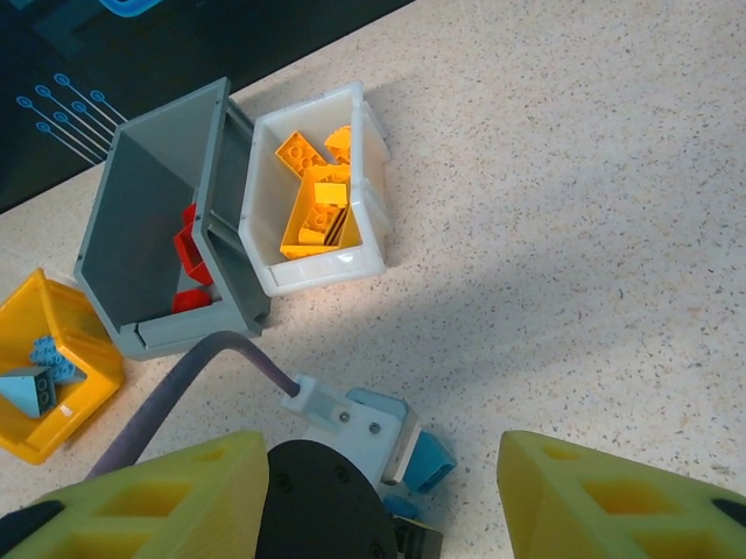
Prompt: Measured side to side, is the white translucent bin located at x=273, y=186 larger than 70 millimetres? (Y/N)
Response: Y.

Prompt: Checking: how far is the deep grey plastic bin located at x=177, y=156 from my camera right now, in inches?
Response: About 20.8 inches.

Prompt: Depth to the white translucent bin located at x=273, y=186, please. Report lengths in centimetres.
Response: That's 45.1 centimetres.

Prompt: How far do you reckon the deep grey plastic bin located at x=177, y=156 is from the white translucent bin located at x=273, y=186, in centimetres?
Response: Looks like 15.9 centimetres.

